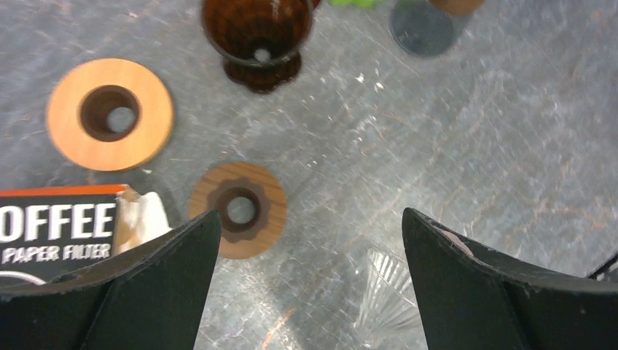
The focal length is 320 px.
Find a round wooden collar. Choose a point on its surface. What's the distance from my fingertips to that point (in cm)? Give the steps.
Where the fingertips would meet: at (309, 215), depth ≈ 14.9 cm
Round wooden collar: at (108, 84), depth ≈ 32.6 cm
Ahead = object depth - fingertip depth = 32.6 - 14.9 = 17.7 cm
Right of the fingertips ≈ -21.3 cm
Down from the fingertips ≈ -11.4 cm
Straight-line distance = √(ahead² + right² + down²) = √(17.7² + (-21.3)² + (-11.4)²) = 29.9 cm
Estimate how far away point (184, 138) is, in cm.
35.3
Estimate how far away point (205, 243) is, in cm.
12.8
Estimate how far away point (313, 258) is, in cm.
35.1
